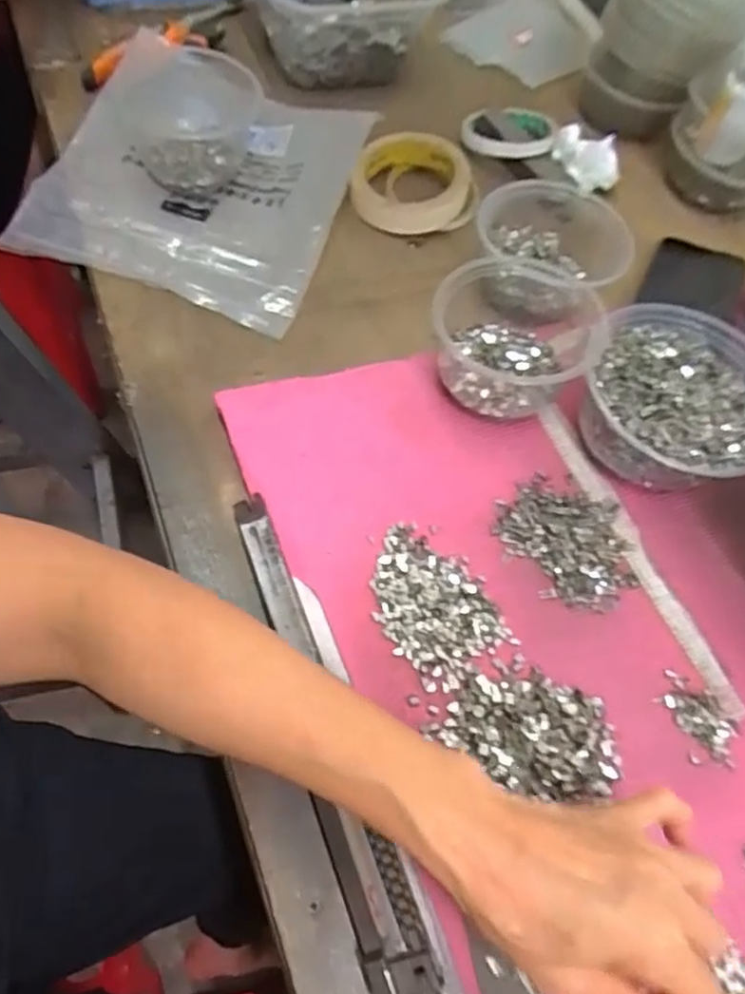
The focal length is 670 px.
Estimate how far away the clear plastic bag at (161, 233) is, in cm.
55.8
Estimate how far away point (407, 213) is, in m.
0.57
